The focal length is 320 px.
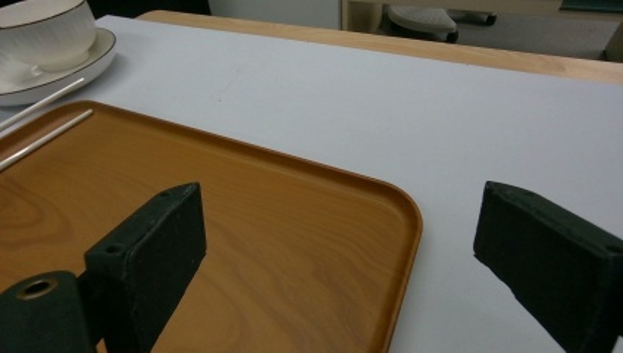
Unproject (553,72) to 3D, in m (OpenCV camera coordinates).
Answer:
(0.268, -0.114, 0.351)

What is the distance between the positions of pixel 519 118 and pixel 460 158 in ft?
0.265

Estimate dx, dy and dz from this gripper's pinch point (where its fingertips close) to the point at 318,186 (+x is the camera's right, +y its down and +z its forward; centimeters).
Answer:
(-0.3, 0.1, 13.0)

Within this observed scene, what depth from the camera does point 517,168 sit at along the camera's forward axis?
0.794 ft

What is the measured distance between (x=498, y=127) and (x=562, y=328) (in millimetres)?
244

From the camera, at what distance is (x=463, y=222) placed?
0.213 meters

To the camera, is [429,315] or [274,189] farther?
[274,189]

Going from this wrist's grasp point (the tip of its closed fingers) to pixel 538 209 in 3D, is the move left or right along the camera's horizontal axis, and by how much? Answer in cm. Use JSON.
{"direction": "right", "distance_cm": 4.7}

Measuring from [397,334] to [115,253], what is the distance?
154 millimetres

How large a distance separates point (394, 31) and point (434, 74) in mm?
1551

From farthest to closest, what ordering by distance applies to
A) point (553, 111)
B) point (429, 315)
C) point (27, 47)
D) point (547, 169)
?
1. point (27, 47)
2. point (553, 111)
3. point (547, 169)
4. point (429, 315)

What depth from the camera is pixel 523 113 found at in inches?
11.28

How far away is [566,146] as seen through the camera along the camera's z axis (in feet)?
0.835

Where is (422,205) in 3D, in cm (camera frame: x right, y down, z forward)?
(7.9, 2.1, 22.6)

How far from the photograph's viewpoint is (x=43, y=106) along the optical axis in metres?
0.349

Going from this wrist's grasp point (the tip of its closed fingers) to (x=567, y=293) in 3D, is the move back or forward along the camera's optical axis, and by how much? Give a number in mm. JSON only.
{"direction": "back", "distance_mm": 43}

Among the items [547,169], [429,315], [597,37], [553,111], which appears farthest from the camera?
[597,37]

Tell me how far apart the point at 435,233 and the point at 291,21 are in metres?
1.456

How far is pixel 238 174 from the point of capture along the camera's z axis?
0.257m

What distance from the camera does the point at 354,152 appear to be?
26.9 cm

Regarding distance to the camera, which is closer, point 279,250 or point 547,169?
point 279,250

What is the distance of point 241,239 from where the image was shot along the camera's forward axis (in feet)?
0.702

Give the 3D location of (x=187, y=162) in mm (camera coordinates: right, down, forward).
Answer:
(-105, -12, 272)

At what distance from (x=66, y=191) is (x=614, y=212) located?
1.317ft

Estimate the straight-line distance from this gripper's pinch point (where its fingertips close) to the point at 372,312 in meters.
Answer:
0.096

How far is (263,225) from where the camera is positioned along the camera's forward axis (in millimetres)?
220

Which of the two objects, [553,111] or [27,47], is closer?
[553,111]
